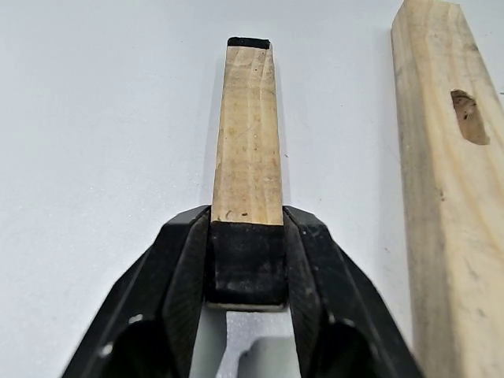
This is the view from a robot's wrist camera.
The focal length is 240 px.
Query: Before I do anything, I need to know how wide the loose crossbar is. (in m) Roughly is fine.
Result: about 0.03 m
